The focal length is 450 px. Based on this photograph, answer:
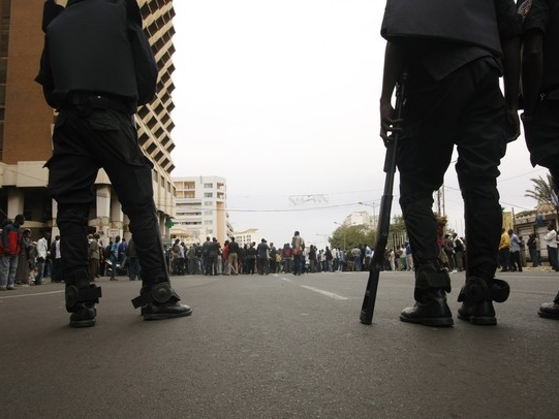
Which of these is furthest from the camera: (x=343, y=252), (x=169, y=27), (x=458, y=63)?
(x=169, y=27)

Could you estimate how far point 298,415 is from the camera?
114cm

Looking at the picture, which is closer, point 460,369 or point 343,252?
point 460,369

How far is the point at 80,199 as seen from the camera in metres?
3.04

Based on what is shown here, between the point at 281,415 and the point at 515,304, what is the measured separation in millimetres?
2958

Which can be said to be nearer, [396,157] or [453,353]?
[453,353]

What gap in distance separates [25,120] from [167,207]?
859 inches

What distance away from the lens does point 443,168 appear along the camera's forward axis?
2.81 metres

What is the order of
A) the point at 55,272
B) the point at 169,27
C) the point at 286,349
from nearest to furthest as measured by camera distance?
the point at 286,349
the point at 55,272
the point at 169,27

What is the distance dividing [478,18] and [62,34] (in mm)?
2622

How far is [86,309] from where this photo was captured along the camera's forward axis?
283cm

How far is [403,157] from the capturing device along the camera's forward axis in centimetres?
286

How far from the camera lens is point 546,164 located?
294 centimetres

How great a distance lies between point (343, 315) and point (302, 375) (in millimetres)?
1486

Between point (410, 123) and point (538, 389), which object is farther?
point (410, 123)

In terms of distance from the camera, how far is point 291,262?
33053 mm

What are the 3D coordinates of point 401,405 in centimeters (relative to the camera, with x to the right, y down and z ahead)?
(33, 52, 119)

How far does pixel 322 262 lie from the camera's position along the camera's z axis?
131 feet

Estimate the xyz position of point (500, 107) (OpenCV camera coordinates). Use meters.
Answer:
(1.30, -0.60, 2.61)

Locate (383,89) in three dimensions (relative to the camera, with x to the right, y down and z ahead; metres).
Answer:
(0.64, -0.73, 2.71)

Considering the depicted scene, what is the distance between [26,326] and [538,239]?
1391 inches

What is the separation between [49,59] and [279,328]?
94.6 inches

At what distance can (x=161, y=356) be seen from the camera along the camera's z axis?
6.04 ft
